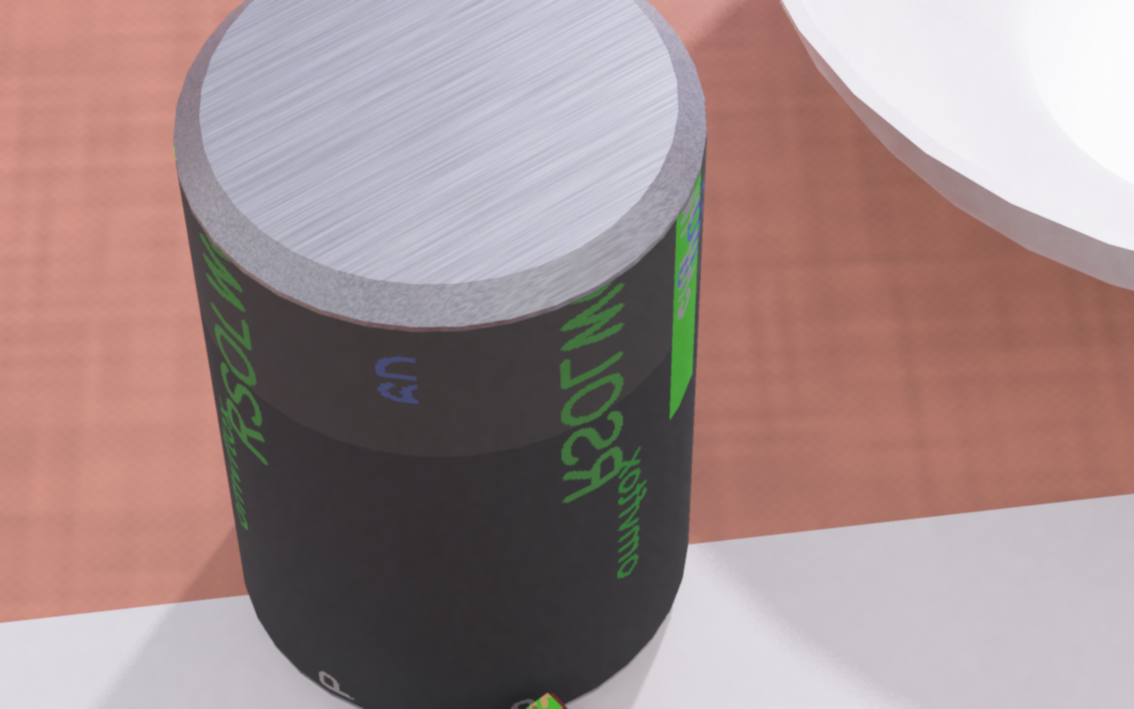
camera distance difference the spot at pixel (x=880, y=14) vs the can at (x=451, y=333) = 159 millimetres
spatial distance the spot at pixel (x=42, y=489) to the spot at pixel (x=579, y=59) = 144 millimetres
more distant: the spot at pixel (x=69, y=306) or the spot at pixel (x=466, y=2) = the spot at pixel (x=69, y=306)
